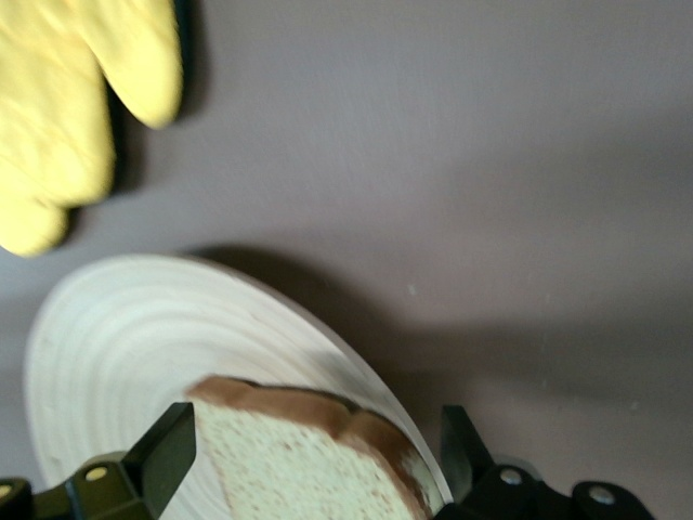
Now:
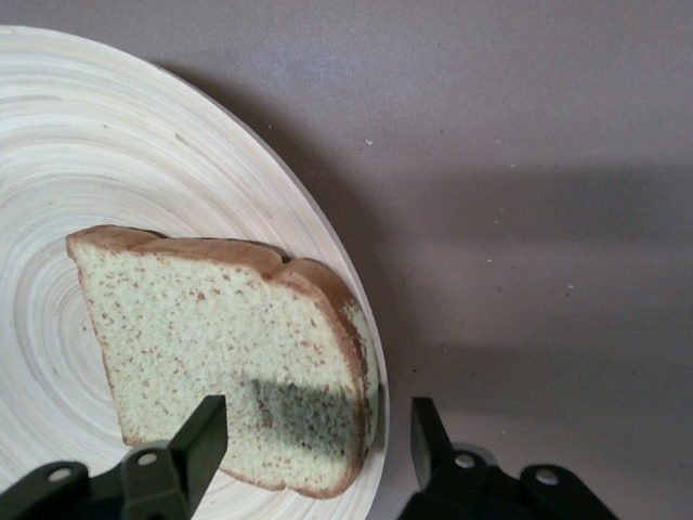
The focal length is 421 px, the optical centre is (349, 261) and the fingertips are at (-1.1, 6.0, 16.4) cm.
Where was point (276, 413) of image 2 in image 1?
out of view
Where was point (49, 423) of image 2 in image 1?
out of view
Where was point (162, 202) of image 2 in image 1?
[250, 358]
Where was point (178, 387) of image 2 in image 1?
[280, 514]
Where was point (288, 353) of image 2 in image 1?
[362, 499]
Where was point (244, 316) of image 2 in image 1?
[322, 466]
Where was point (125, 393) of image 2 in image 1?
[241, 514]
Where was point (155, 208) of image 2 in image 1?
[246, 362]
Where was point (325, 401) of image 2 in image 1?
out of view
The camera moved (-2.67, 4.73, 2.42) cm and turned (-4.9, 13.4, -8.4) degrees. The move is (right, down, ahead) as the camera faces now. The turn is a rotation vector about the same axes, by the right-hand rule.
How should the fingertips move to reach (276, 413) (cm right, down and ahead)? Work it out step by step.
In image 1: out of view, so can't triangulate
Depth ≈ 16.4 cm
Right of the camera = (x − centre x) × depth / focal length = (276 − 349) × 16.4 / 421 = -2.8 cm
Down from the camera = (y − centre y) × depth / focal length = (413 − 261) × 16.4 / 421 = 5.9 cm
From the fingertips = (right, down, depth) − fingertips = (-2.8, 5.9, 16.4) − (-1.1, 6.0, 16.4) = (-1.7, -0.1, 0.0) cm
If I closed now, would that point be between the fingertips? yes
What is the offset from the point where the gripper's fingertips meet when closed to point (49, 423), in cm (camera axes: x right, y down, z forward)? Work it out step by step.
In image 1: out of view, so can't triangulate
Depth ≈ 25.0 cm
Right of the camera ≈ -18.1 cm
Down from the camera ≈ 9.7 cm
From the fingertips = (right, down, depth) − fingertips = (-18.1, 9.7, 25.0) − (-1.1, 6.0, 16.4) = (-17.0, 3.7, 8.6) cm
If I closed now, would that point be between the fingertips? no
